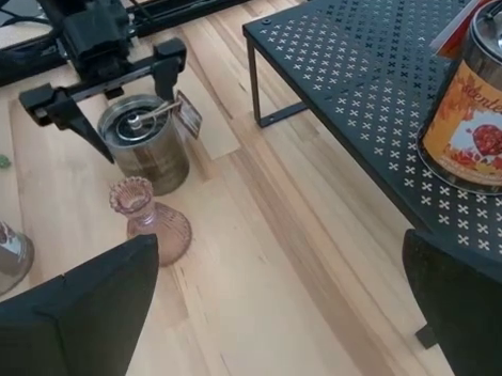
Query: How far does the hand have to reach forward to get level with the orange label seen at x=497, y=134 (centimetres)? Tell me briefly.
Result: 8.9 cm in the pointing direction.
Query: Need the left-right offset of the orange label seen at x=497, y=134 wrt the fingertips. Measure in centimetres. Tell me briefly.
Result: Around 12.3 cm to the right.
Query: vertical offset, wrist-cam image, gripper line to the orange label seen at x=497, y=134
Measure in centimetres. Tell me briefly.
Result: Roughly 1.6 cm up.
